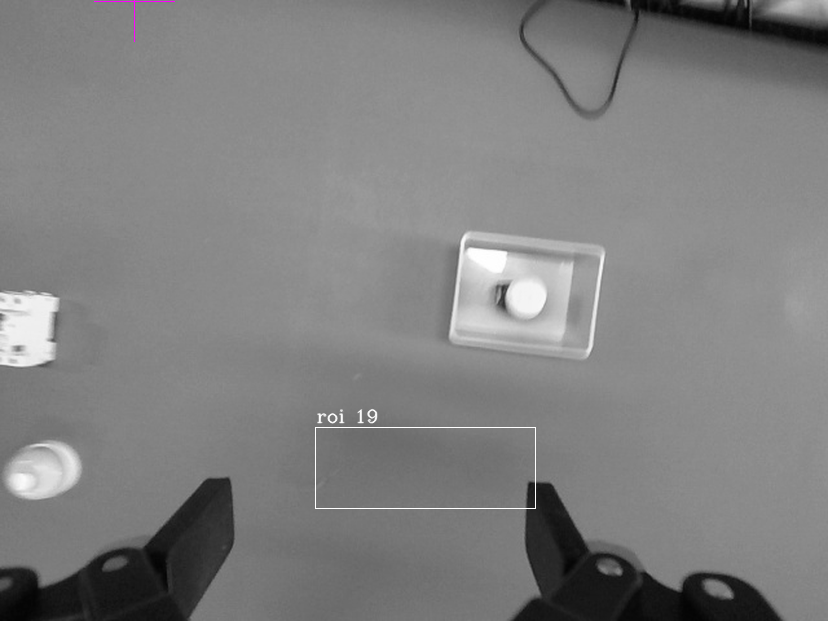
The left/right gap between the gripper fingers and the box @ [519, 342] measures 123 millimeters right.
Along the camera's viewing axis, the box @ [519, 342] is 534 millimeters out.
